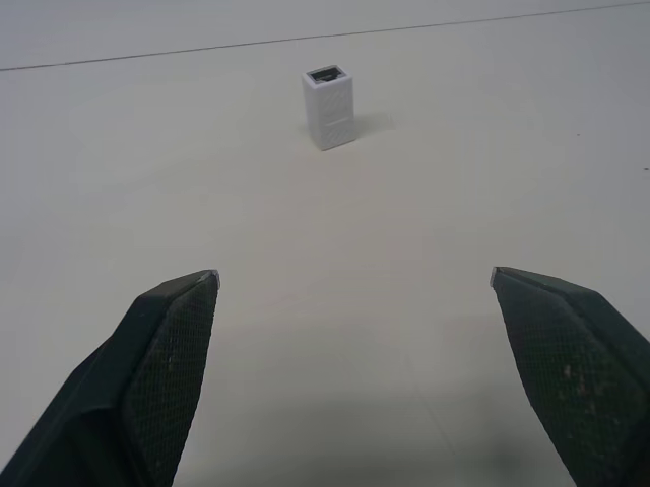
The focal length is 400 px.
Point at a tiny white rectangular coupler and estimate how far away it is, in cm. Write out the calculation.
Location: (328, 106)
Opposite edges: (325, 67), (335, 147)
Size in pixels = sqrt((335 - 325)**2 + (147 - 67)**2) = 81 px
Real size ~ 3.9 cm
Distance = focal length * real size / size in pixels = 400 * 3.9 / 81 = 19.3 cm
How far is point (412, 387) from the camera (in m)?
0.117
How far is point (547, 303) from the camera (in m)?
0.077
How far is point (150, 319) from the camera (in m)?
0.069
